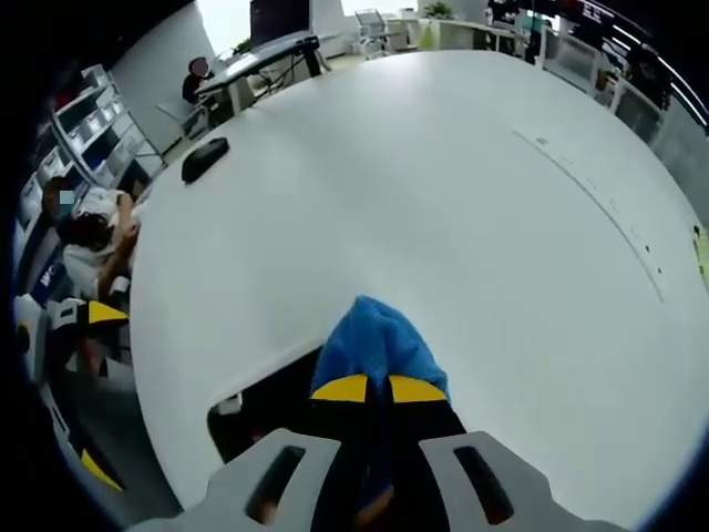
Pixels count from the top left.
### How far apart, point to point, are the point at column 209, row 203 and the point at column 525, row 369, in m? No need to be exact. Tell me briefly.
0.37 meters

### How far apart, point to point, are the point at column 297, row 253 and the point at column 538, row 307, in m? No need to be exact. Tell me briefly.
0.19 meters

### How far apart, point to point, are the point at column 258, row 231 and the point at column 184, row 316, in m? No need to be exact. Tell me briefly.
0.12 meters

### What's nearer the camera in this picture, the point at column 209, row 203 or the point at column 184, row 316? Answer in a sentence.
The closer one is the point at column 184, row 316.

